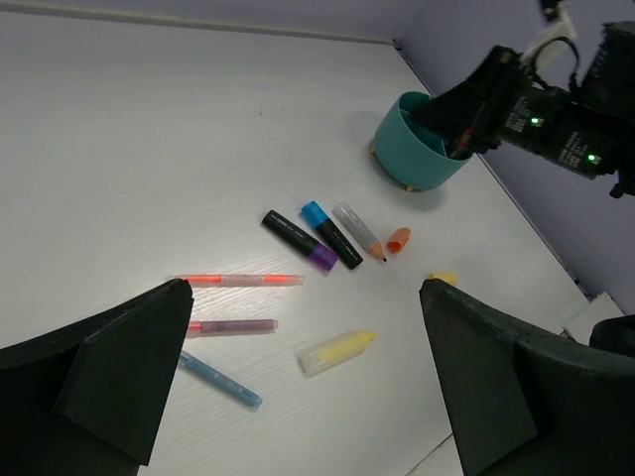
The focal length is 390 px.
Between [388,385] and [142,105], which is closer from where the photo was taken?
[388,385]

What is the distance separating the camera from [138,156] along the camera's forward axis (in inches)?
17.87

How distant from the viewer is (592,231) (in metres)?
0.734

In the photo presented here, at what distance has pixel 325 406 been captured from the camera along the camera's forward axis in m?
0.399

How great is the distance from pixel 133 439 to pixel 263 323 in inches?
12.00

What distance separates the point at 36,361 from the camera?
72 mm

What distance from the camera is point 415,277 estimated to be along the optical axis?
0.549m

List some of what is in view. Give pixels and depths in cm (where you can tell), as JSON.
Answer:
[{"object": "grey marker", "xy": [358, 231], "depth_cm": 53.5}, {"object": "blue pen", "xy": [220, 381], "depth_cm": 35.9}, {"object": "orange cap", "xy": [398, 239], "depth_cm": 54.9}, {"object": "yellow cap", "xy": [444, 277]}, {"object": "yellow highlighter", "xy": [335, 353], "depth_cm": 42.7}, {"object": "purple pen", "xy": [232, 325], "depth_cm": 39.3}]

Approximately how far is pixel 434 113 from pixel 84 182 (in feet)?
1.249

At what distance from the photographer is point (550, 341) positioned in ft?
0.275

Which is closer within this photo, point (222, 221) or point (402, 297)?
point (222, 221)

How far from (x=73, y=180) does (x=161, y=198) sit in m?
0.087

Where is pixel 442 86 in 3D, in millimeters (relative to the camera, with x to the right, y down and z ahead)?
(287, -370, 910)

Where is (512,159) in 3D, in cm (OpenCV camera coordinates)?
(40.8, -17.9, 82.0)

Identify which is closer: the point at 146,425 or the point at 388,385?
the point at 146,425

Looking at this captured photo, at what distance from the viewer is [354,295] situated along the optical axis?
48.7 cm

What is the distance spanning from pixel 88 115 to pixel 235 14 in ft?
1.203

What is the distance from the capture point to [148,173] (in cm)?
44.8
